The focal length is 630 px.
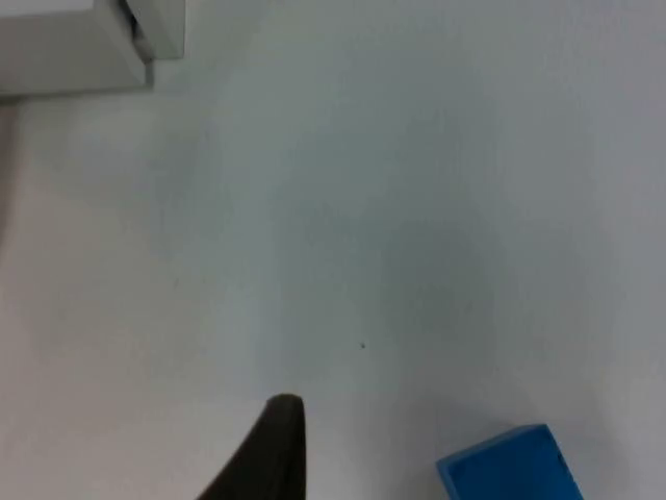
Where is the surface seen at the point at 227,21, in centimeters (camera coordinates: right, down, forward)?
(-6.7, -15.9, 41.1)

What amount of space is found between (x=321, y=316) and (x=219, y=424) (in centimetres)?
8.0

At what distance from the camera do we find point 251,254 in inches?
14.48

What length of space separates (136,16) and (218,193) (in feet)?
0.35

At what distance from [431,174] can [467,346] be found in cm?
10.3

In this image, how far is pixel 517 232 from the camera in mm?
359

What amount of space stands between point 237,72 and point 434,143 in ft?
0.43

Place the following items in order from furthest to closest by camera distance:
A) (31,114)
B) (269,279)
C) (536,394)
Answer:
(31,114), (269,279), (536,394)

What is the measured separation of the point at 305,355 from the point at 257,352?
27 mm

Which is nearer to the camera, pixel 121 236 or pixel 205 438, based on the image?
pixel 205 438

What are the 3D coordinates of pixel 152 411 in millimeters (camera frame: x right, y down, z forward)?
(-98, 78, 348)

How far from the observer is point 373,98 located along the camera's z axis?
38.9cm

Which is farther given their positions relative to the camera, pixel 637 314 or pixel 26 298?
pixel 26 298

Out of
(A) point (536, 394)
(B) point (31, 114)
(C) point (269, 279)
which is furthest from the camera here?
(B) point (31, 114)

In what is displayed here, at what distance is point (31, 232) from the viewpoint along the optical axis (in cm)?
38.1

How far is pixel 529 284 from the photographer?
350 millimetres

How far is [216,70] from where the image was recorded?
1.320ft

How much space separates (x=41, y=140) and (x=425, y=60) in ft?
0.80

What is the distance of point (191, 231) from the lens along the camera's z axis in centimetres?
37.4

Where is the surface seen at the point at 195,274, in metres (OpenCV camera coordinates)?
(-0.079, 0.004, 0.367)

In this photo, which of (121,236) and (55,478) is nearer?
(55,478)

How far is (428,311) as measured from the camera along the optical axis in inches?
13.81

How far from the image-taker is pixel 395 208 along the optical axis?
1.209 ft
